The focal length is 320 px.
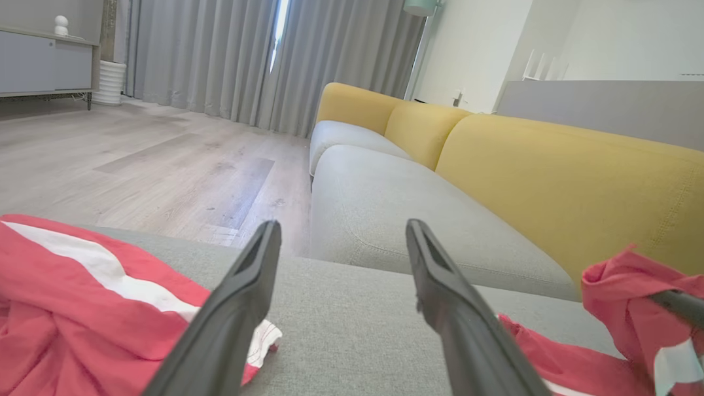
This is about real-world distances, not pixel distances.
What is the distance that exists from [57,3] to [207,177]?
1935mm

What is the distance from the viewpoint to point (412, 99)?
3.308 metres

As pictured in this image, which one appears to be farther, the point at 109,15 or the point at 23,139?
the point at 109,15

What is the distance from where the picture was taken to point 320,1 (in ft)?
10.546

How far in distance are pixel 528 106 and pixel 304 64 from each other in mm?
2448

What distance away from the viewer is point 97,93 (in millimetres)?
2479

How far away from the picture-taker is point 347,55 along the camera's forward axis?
3.409m

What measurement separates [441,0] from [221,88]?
2.358 meters

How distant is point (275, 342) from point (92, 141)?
80.14 inches

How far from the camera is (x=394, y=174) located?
111.8 cm

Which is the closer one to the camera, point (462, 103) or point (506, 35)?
point (506, 35)

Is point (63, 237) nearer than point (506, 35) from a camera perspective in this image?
Yes

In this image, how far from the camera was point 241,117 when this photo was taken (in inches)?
136.05

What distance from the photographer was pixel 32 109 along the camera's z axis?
1.958 m

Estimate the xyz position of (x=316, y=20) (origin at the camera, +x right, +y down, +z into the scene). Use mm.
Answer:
(-358, -1809, 3266)

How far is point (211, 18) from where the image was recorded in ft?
10.284

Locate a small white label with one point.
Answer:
(678, 364)

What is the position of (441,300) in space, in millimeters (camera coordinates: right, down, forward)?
(21, 24, 76)
